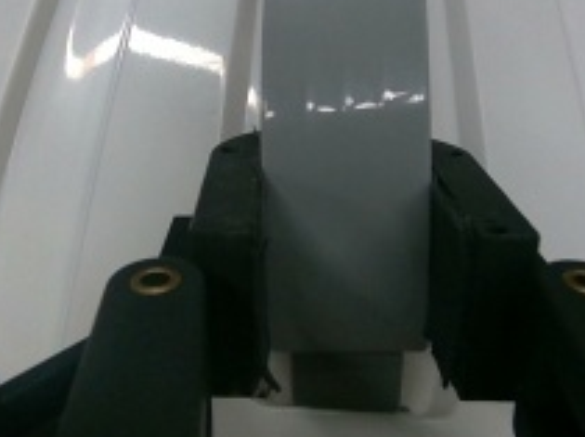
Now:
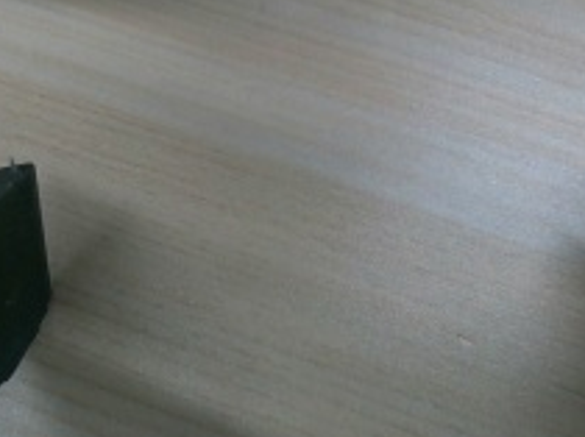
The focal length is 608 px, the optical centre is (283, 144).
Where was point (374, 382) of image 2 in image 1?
out of view
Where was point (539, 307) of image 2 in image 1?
out of view
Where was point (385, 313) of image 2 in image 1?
out of view
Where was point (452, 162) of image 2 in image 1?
out of view
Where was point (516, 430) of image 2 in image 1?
out of view
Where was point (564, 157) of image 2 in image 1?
out of view
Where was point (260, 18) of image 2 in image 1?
out of view
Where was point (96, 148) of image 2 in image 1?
out of view
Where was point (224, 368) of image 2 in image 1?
out of view
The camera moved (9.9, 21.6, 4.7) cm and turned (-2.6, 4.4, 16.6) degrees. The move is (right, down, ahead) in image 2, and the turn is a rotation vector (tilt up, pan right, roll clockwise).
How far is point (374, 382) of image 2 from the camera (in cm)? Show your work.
In image 1: out of view, so can't triangulate
Depth ≈ 9.2 cm
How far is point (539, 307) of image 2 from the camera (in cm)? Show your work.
In image 1: out of view, so can't triangulate
Depth ≈ 9.7 cm
